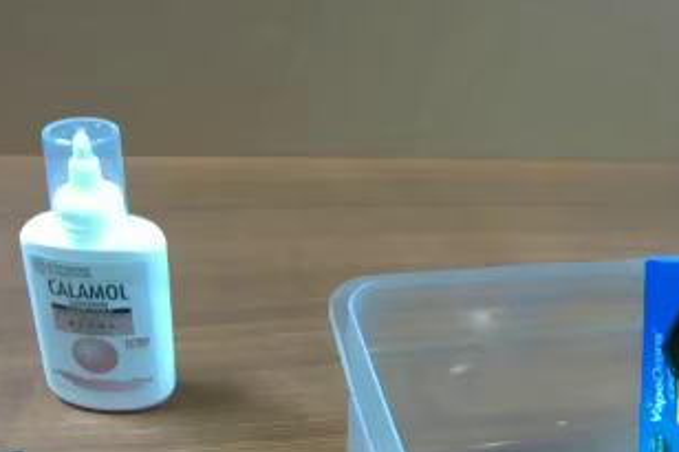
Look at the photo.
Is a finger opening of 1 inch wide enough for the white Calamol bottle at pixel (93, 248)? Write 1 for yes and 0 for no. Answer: 0
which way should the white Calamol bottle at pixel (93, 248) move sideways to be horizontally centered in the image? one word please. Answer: right
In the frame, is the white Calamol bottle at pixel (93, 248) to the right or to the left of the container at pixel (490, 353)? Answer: left
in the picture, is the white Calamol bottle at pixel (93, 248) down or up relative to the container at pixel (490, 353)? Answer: up
